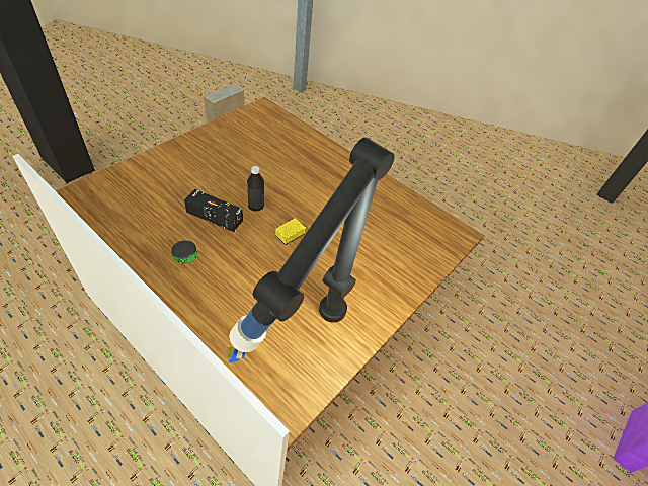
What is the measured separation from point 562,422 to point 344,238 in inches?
61.70

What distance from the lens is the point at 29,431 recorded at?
173.6 cm

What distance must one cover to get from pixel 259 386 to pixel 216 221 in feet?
2.19

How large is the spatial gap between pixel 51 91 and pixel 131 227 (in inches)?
47.97

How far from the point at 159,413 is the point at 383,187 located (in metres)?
1.36

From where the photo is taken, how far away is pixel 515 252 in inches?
104.99

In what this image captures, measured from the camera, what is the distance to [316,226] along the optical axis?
2.990ft

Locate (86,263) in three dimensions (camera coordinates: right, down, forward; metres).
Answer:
(-0.903, 0.079, 1.649)

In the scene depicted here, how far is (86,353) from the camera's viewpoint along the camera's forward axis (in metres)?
1.97

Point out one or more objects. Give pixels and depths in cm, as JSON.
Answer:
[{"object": "box", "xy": [214, 210], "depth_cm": 162.2}, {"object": "bottle", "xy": [255, 189], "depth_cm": 165.0}, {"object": "sponge", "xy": [290, 231], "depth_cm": 163.2}, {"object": "can", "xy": [184, 251], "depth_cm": 152.4}]

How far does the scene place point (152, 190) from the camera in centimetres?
175.0

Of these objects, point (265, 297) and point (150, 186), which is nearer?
point (265, 297)

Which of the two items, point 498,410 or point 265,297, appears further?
point 498,410

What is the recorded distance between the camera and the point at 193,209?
5.435 feet

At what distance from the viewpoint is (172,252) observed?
59.75 inches

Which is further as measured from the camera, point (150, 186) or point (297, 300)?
point (150, 186)

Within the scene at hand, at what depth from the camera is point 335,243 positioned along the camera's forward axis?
167.0cm

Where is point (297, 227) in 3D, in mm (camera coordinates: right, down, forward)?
(-102, -60, 1650)
